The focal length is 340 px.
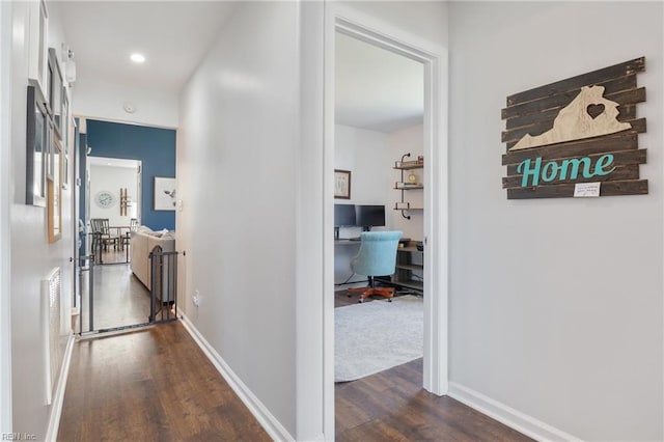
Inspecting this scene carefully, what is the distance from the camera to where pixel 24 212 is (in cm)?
109

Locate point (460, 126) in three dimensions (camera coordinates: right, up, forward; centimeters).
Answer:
(77, 57, 204)

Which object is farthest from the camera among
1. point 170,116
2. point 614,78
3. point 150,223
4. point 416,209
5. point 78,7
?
point 150,223

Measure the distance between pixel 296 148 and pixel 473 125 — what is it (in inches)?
43.2

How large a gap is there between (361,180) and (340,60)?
2.62m

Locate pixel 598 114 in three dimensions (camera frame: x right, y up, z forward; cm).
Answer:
(115, 46, 147)

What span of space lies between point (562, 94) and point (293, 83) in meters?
1.25

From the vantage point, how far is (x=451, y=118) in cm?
209

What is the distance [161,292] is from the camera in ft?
12.2

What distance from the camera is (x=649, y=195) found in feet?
4.38

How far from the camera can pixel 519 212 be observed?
1.75 meters

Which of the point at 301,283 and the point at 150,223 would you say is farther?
the point at 150,223

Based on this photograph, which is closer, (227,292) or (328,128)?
(328,128)

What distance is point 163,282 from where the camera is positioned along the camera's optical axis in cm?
382

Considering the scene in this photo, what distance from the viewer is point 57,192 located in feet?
6.14

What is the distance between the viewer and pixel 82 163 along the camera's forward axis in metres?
4.87

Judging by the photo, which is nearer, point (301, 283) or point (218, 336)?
point (301, 283)

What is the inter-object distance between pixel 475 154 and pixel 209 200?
1.98 m

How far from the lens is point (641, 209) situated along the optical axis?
135 cm

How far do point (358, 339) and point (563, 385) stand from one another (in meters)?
1.69

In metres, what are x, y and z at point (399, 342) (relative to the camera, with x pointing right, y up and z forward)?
(0.59, -1.06, 2.96)

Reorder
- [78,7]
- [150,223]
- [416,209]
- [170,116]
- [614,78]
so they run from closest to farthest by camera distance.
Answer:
1. [614,78]
2. [78,7]
3. [170,116]
4. [416,209]
5. [150,223]

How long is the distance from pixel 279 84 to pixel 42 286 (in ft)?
4.40
